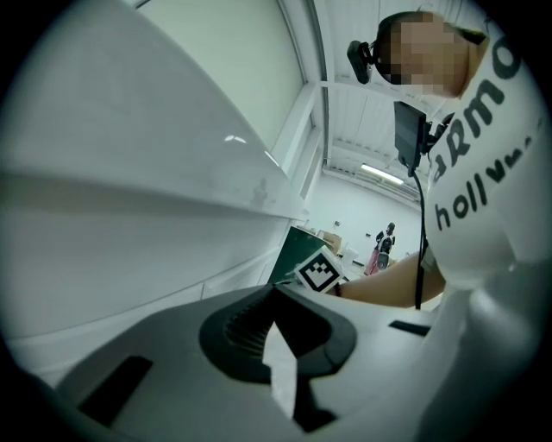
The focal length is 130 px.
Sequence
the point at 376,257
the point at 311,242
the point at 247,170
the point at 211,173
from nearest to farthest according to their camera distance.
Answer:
the point at 211,173
the point at 247,170
the point at 311,242
the point at 376,257

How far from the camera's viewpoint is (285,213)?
0.592ft

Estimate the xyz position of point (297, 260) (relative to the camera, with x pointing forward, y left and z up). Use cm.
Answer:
(100.5, -17.9, -31.1)

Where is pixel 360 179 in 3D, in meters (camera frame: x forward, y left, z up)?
(3.390, -2.525, 1.264)

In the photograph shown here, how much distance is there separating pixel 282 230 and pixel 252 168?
289 millimetres

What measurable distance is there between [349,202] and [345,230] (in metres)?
0.896

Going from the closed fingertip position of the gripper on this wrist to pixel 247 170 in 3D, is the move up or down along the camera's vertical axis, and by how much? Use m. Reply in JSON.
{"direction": "up", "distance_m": 0.083}

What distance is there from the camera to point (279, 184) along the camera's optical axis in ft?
0.411

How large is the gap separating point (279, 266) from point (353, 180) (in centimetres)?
374.0

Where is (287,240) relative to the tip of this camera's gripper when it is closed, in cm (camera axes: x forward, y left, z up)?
(87.9, -8.5, -9.3)

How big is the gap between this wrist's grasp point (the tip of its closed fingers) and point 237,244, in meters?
0.080

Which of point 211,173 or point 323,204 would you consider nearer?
point 211,173

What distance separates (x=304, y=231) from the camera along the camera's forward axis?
0.852m

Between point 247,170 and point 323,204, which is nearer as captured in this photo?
point 247,170

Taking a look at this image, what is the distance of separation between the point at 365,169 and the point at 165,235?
424.4cm

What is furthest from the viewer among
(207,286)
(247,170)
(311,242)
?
(311,242)

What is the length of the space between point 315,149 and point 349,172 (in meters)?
2.140

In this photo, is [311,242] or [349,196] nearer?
[311,242]

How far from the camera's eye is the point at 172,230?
0.234 ft

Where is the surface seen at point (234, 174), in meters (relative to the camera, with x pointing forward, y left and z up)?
(0.064, 0.022, 0.024)

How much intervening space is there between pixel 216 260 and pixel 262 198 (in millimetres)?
86

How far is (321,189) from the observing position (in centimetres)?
395.1

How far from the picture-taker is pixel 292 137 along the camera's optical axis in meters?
1.313

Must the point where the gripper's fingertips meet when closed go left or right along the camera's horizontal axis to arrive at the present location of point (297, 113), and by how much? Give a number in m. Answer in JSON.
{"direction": "right", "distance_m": 0.263}

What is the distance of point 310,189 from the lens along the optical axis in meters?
3.109

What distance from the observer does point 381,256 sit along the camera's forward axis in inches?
93.67

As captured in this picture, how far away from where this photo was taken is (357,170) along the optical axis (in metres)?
3.362
